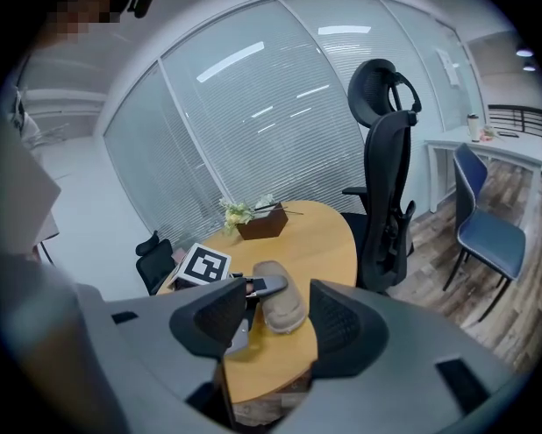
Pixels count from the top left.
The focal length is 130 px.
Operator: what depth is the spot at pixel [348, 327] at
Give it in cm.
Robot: 4.8 cm
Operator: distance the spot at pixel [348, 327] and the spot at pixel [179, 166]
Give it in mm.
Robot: 1249 mm
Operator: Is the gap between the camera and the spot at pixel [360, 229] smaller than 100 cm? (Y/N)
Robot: Y
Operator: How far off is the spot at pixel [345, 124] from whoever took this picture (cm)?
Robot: 70.6 cm
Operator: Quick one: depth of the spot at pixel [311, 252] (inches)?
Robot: 14.2 in
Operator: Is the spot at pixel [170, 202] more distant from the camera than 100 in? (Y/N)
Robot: N
